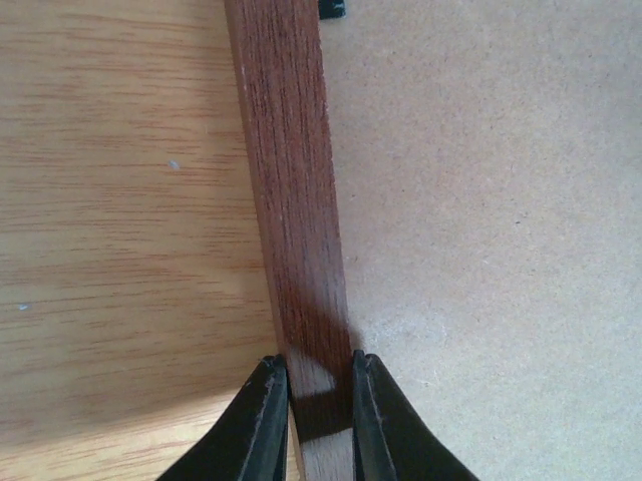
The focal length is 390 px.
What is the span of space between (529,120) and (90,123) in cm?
10.6

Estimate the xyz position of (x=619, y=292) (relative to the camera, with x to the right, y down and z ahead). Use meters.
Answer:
(0.098, 0.018, 0.127)

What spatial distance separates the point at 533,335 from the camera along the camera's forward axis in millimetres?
120

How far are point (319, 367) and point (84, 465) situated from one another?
6.3 cm

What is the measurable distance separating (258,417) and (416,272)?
0.058 m

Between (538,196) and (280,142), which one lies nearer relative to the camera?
(280,142)

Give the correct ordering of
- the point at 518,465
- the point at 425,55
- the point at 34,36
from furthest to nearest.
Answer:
the point at 518,465
the point at 425,55
the point at 34,36

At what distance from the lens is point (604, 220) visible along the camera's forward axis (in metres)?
0.119

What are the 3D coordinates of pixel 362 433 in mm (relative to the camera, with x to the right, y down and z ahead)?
(7, 30, 60)

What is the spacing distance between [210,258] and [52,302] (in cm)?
3.4

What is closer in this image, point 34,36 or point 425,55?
point 34,36

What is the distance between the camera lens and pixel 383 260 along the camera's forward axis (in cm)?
10.2

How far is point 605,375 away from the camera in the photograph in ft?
0.435

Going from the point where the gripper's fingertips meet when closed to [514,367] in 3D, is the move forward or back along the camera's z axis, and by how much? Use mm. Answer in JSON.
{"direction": "forward", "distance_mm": 25}

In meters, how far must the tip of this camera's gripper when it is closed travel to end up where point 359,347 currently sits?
0.016

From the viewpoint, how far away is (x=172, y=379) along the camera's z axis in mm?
95

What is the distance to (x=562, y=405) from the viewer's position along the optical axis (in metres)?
0.130

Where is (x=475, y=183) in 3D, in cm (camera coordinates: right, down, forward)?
(4.2, -1.4, 10.4)

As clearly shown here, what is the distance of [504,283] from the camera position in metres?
0.113

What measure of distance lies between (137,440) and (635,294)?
0.513 feet

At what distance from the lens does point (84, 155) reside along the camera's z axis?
0.078 metres

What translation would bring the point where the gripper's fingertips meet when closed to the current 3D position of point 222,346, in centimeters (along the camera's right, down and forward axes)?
(-2.4, -0.7, 0.1)

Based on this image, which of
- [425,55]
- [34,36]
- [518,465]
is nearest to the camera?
[34,36]

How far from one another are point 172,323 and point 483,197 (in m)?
0.085

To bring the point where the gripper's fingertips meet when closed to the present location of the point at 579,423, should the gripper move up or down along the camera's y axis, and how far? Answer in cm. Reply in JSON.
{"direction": "down", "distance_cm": 3.0}

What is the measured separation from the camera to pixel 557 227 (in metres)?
0.114

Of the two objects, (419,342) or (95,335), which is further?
(419,342)
